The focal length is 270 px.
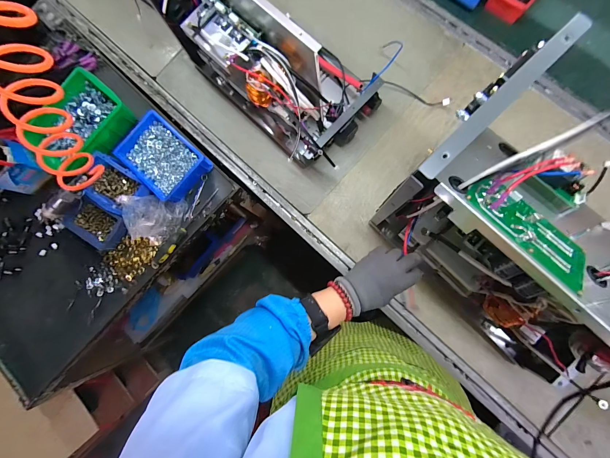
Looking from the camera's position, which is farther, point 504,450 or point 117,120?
point 117,120

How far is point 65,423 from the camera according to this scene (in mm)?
973

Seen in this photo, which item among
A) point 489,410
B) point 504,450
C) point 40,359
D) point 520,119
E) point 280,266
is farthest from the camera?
point 280,266

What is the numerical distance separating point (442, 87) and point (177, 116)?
0.700m

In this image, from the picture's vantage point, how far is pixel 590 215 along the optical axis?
442mm

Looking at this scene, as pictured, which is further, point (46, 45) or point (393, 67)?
point (46, 45)

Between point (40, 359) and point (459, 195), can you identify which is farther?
point (40, 359)

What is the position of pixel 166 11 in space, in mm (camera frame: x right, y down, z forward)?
(-294, -460, 580)

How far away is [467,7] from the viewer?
0.676 meters

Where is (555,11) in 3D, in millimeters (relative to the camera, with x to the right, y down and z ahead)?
(601, -523, 657)

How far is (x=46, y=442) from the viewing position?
93.3 centimetres

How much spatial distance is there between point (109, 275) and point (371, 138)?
2.483ft

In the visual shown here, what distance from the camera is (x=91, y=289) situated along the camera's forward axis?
70.0 centimetres

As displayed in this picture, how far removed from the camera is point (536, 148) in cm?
31.3

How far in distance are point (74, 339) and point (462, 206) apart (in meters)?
0.936

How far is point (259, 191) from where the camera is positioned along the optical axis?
713mm

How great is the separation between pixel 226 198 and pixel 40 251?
0.521 metres

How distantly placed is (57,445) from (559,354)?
1492 millimetres

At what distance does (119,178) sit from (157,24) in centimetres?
45.2

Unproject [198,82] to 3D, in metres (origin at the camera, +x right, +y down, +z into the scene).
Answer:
(-0.296, -0.406, 0.760)

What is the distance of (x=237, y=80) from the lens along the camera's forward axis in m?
0.666

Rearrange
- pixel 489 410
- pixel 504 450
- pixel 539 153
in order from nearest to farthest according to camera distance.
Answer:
pixel 504 450, pixel 539 153, pixel 489 410

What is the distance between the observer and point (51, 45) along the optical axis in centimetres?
78.0
